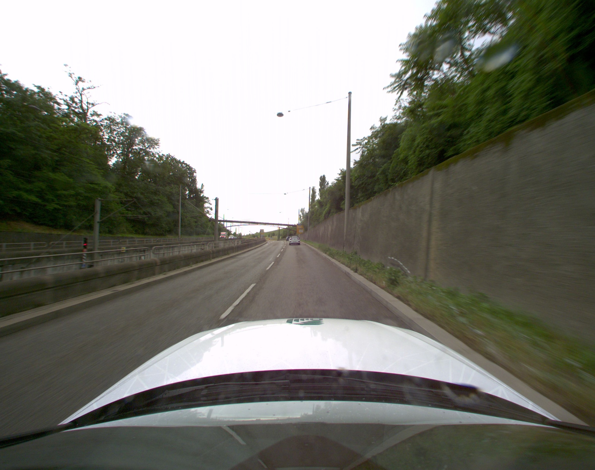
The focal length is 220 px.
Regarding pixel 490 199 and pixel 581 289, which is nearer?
pixel 581 289

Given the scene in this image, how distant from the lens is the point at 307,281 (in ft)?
24.4

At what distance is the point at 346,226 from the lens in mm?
15900

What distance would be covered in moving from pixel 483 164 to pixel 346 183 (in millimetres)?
12026

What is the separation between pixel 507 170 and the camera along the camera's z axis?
3780 millimetres

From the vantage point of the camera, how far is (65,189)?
2691 centimetres

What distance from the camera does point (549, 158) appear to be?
3.13 metres

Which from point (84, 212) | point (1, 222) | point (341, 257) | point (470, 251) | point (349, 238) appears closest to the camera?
point (470, 251)

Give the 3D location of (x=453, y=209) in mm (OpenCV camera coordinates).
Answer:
(3433, -537, 5041)

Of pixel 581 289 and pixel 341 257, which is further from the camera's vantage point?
pixel 341 257

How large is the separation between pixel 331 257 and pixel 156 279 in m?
9.35

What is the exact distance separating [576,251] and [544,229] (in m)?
0.45

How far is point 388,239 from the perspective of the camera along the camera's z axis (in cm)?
846

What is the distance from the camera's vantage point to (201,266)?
10772 millimetres

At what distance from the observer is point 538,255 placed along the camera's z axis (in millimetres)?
3150

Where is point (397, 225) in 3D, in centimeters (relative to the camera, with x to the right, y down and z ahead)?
(337, -30, 787)

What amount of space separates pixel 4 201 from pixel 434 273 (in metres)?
31.0

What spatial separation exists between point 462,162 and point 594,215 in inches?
104

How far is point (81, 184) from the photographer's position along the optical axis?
26568mm

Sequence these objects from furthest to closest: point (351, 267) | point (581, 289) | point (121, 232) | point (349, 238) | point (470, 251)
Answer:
point (121, 232) → point (349, 238) → point (351, 267) → point (470, 251) → point (581, 289)

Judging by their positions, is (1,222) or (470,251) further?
(1,222)

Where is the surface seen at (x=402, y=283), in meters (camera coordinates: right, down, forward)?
(2.58, 1.25, 5.70)

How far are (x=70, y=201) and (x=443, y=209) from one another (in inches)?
1301
